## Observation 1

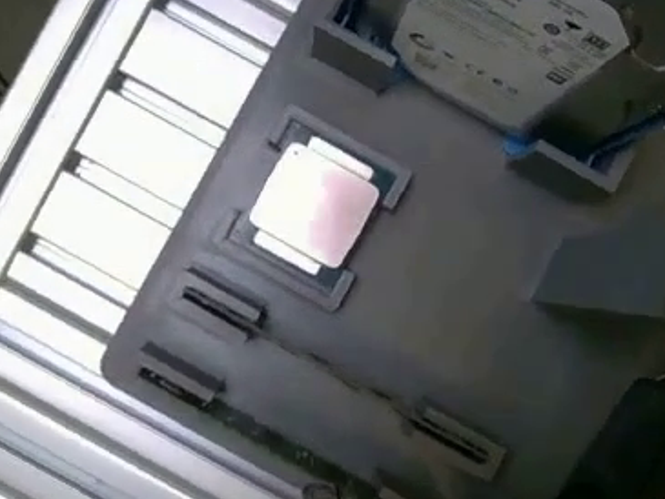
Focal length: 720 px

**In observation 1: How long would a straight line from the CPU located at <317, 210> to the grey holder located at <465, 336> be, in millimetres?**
82 mm

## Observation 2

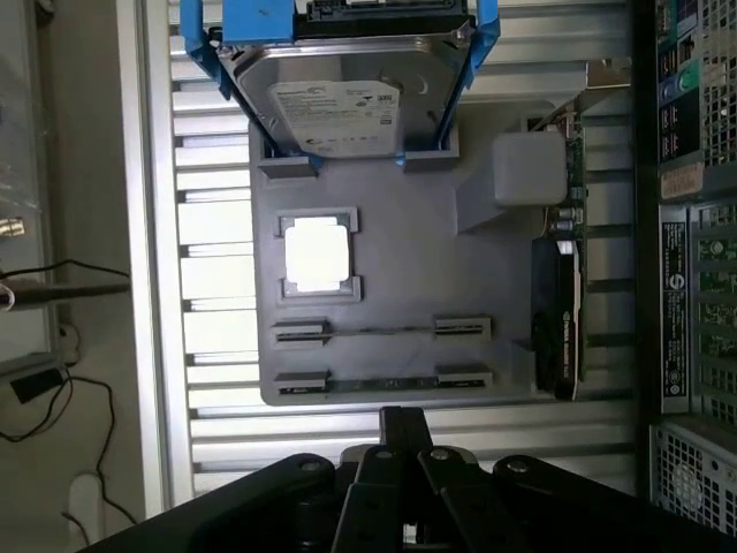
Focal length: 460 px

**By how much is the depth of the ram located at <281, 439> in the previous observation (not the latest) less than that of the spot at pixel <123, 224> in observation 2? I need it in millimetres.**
845 mm

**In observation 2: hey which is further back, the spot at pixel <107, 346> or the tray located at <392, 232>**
the spot at pixel <107, 346>

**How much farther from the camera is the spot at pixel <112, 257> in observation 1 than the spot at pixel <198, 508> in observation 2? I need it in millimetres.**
219 mm

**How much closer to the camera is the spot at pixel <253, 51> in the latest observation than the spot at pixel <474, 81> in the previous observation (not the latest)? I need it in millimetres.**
94 mm

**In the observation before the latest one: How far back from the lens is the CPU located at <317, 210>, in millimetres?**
287 mm

